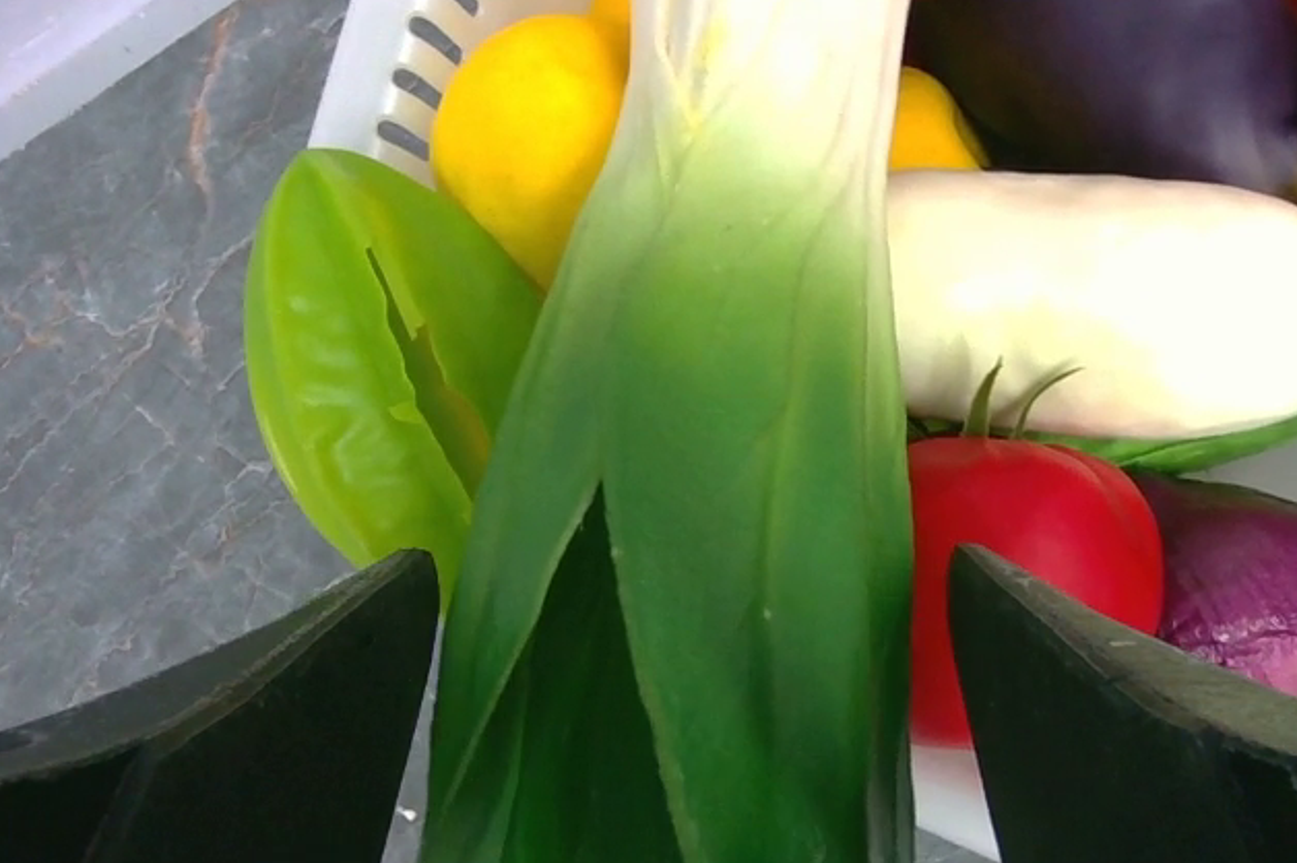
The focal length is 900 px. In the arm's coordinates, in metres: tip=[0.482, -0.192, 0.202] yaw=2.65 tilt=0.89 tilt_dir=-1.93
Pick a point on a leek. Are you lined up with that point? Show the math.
Leek: at (670, 746)
Spot straight below the gripper: (688, 562)
Error right in the picture ≈ 0.006 m, ignoring height (the point only appears left of the landing spot because of the viewpoint)
Error up in the picture ≈ -0.016 m
Picture right, in the arm's axes = (cos(yaw), sin(yaw)) = (cos(2.65), sin(2.65)) = (-0.882, 0.472)
Picture up, in the arm's axes = (-sin(yaw), cos(yaw)) = (-0.472, -0.882)
Move = error right × picture right + error up × picture up = 0.006 × (-0.882, 0.472) + (-0.016) × (-0.472, -0.882) = (0.002, 0.017) m
New position = tip + move = (0.482, -0.192) + (0.002, 0.017) = (0.484, -0.175) m
Distance to move = √(0.002² + 0.017²) = 0.017 m
Lined up (within 0.02 m)? 0.017 < 0.02, so yes
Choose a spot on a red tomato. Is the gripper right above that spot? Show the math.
Red tomato: at (1023, 498)
Spot straight below the gripper: (688, 562)
Error right in the picture ≈ 0.059 m
Error up in the picture ≈ 0.009 m
Picture right, in the arm's axes = (cos(yaw), sin(yaw)) = (cos(2.65), sin(2.65)) = (-0.882, 0.472)
Picture up, in the arm's axes = (-sin(yaw), cos(yaw)) = (-0.472, -0.882)
Move = error right × picture right + error up × picture up = 0.059 × (-0.882, 0.472) + 0.009 × (-0.472, -0.882) = (-0.056, 0.020) m
New position = tip + move = (0.482, -0.192) + (-0.056, 0.020) = (0.426, -0.172) m
Distance to move = √((-0.056)² + 0.020²) = 0.059 m
Lined up (within 0.02 m)? 0.059 ≥ 0.02, so no
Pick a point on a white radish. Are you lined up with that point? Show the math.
White radish: at (1180, 288)
Spot straight below the gripper: (688, 562)
Error right in the picture ≈ 0.092 m
Error up in the picture ≈ 0.049 m
Picture right, in the arm's axes = (cos(yaw), sin(yaw)) = (cos(2.65), sin(2.65)) = (-0.882, 0.472)
Picture up, in the arm's axes = (-sin(yaw), cos(yaw)) = (-0.472, -0.882)
Move = error right × picture right + error up × picture up = 0.092 × (-0.882, 0.472) + 0.049 × (-0.472, -0.882) = (-0.104, 0.000) m
New position = tip + move = (0.482, -0.192) + (-0.104, 0.000) = (0.378, -0.192) m
Distance to move = √((-0.104)² + 0.000²) = 0.104 m
Lined up (within 0.02 m)? 0.104 ≥ 0.02, so no
